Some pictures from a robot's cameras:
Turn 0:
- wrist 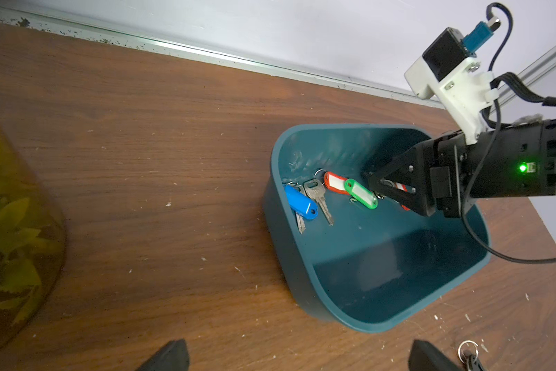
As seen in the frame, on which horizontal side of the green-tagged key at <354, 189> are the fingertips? Left.
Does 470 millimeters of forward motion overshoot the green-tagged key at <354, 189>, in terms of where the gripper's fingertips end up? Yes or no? Yes.
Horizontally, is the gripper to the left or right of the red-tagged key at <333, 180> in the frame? Left.
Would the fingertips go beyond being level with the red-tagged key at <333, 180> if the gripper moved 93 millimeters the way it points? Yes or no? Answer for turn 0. No.
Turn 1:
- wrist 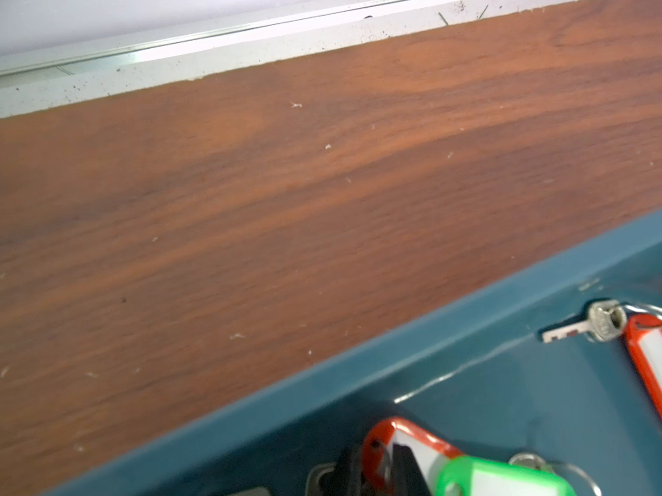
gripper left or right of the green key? Left.
